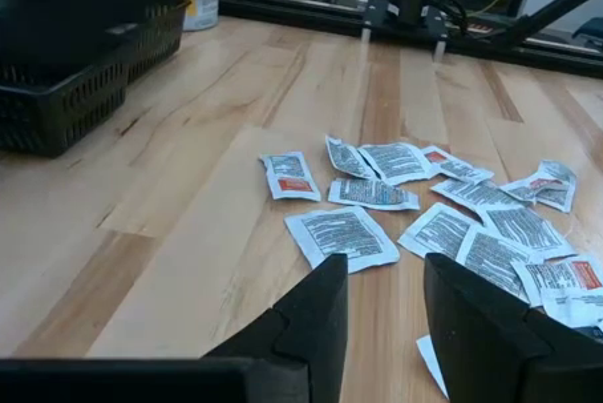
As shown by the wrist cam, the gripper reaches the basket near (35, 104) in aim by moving up.
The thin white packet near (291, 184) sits 19.0cm from the gripper's fingertips.
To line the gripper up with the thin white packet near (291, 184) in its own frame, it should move 5.0cm to the left and 3.4cm down.
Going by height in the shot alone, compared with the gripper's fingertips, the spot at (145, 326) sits lower.
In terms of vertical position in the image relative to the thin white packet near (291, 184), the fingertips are further down.
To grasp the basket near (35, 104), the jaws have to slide left.
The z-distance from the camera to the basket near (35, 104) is 24.8cm.
